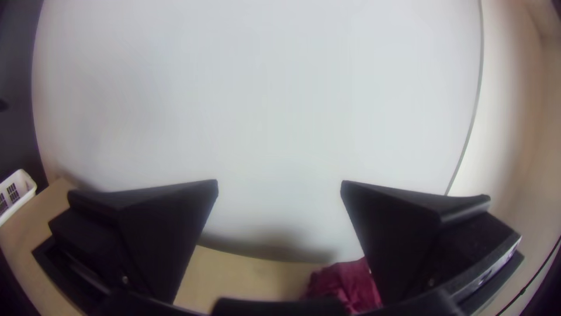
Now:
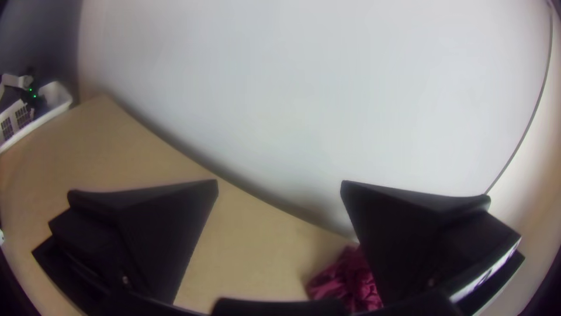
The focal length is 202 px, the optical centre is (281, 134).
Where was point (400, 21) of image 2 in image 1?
[289, 28]
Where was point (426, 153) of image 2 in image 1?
[371, 151]
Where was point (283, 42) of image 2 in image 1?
[186, 91]
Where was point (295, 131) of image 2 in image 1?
[225, 174]
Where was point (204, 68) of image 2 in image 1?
[132, 135]
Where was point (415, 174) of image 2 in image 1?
[367, 176]
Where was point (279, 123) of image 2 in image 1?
[208, 170]
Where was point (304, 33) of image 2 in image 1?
[200, 77]
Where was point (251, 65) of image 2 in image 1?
[166, 122]
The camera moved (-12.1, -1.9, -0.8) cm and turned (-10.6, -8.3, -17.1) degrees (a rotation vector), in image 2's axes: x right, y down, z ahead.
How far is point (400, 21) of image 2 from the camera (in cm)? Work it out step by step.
Same point in image 1: (289, 28)
Lens distortion: too large to triangulate
Depth by eye ~ 33.9 cm
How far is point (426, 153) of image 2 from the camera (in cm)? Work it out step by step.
Same point in image 1: (371, 151)
Lens distortion: too large to triangulate
Depth by eye ~ 44.6 cm
